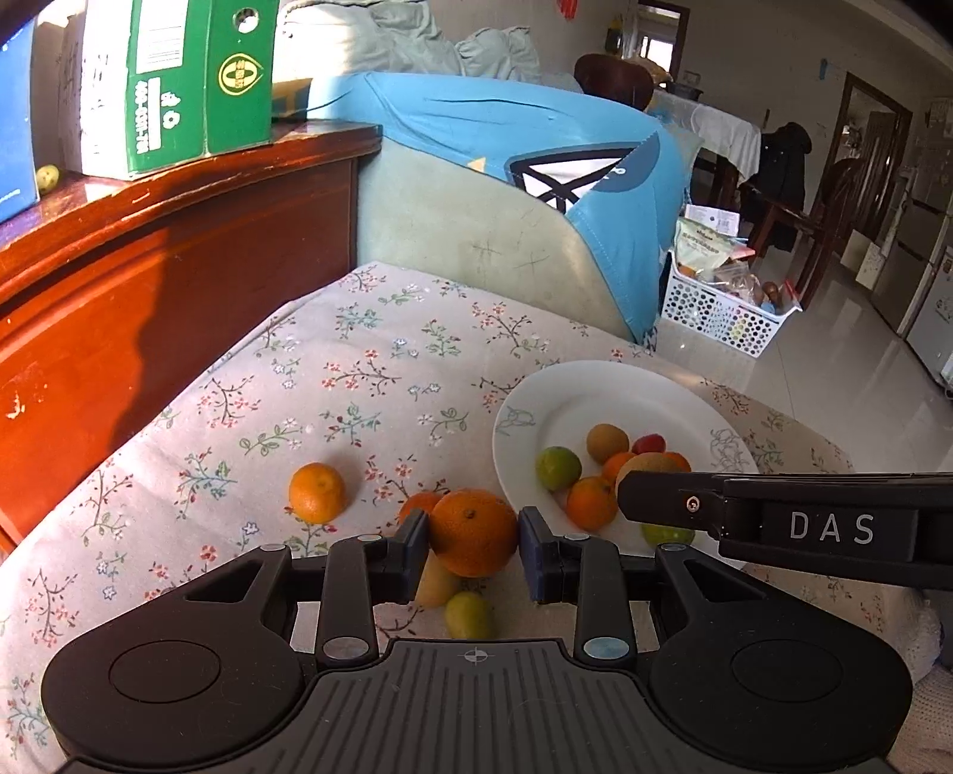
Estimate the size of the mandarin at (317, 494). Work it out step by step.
Physical span: about 3.4 cm
Edges: (298, 469), (335, 518)
Span in pixels = sqrt((335 - 298)^2 + (518 - 469)^2) = 61 px
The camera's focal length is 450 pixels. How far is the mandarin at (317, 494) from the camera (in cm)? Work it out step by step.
Distance from the camera = focal length * physical span / span in pixels = 450 * 3.4 / 61 = 25.1 cm
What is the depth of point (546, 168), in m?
0.351
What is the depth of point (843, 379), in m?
1.238
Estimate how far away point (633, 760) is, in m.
0.036
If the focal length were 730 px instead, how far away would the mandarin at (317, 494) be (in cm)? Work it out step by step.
Distance from the camera = focal length * physical span / span in pixels = 730 * 3.4 / 61 = 40.7 cm
